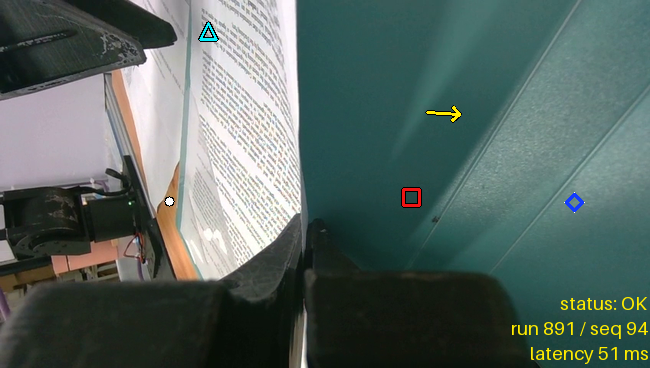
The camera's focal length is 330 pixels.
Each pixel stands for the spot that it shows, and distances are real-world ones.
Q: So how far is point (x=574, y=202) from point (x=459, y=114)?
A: 3.5 centimetres.
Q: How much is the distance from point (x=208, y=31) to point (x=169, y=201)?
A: 21.4 centimetres.
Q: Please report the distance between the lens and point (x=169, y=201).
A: 36.8 centimetres.
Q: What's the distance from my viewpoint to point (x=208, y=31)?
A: 22.0 centimetres.
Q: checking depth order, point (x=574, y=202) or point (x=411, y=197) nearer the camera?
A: Point (x=574, y=202).
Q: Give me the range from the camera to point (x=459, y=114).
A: 9.2 centimetres.
